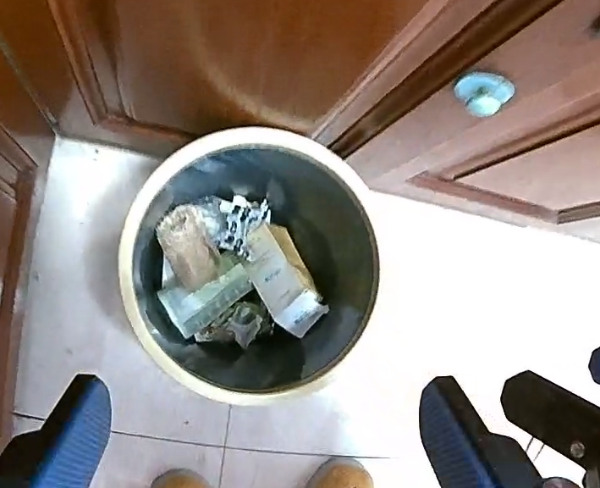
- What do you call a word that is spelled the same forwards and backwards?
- It is called a palindrome.
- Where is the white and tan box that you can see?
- It is inside the round bin, on top of other discarded items.
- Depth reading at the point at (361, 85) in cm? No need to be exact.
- Relative to the camera, the point at (361, 85) sits at a depth of 35 cm.
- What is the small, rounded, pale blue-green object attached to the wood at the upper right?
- It looks like a knob on the wooden cabinet.
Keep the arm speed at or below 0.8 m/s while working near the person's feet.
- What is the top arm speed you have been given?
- 0.8 m/s
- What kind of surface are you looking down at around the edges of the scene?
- It is a pale tiled floor beside brown wooden panelling.
